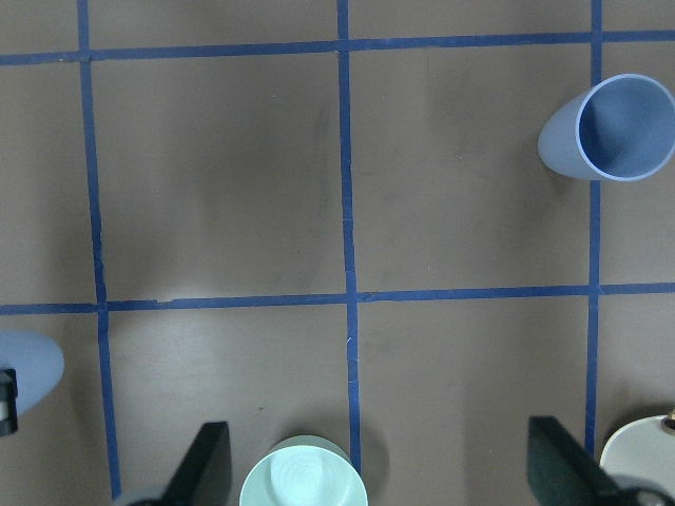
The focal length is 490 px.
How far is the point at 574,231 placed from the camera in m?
0.47

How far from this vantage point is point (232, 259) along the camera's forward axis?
0.48 metres

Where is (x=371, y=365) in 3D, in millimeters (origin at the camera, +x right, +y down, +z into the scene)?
(32, 111, 487)

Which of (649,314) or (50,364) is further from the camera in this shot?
(649,314)

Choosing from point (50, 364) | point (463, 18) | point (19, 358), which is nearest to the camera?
point (19, 358)

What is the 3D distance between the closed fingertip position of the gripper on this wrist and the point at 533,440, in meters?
0.05

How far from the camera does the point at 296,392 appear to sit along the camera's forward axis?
0.49m

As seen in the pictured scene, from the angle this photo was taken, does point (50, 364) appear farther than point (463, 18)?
No

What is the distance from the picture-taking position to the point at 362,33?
0.45m

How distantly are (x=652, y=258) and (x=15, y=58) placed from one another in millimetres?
637

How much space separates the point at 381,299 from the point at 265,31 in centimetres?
27.6

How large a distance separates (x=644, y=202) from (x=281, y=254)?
0.35 m

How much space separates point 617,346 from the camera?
1.587 ft

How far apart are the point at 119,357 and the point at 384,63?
38.4 cm

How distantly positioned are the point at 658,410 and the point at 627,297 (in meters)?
0.12

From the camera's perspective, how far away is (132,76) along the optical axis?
45.9 cm

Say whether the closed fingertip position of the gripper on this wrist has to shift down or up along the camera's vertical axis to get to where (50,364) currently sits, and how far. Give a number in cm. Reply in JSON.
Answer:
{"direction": "down", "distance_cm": 3.2}

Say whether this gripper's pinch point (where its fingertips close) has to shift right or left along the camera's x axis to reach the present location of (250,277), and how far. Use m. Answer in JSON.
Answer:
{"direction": "left", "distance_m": 0.099}

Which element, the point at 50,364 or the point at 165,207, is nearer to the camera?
the point at 50,364

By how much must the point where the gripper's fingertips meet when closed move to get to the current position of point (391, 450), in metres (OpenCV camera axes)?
(0.041, 0.142, 0.336)

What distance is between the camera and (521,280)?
478 millimetres

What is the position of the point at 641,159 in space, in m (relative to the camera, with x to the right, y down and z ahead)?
(0.244, -0.075, 0.394)

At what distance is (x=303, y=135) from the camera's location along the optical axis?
46.4 centimetres

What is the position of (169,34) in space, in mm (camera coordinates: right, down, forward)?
(-158, -203, 455)

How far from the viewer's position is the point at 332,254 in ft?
1.56

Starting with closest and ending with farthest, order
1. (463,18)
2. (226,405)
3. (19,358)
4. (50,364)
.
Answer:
(19,358), (50,364), (463,18), (226,405)

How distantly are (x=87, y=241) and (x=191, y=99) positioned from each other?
0.17 metres
